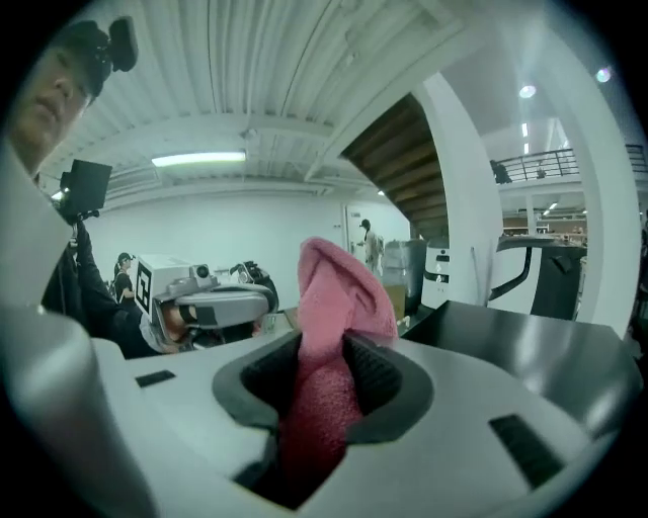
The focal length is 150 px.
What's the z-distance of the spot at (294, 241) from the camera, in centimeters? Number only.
320.5

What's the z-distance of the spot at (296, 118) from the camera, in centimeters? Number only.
148.7

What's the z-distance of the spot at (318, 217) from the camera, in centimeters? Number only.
344.8

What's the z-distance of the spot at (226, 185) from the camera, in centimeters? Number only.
226.3

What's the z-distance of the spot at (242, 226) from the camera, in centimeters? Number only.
274.7

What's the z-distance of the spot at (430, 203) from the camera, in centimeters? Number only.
217.8

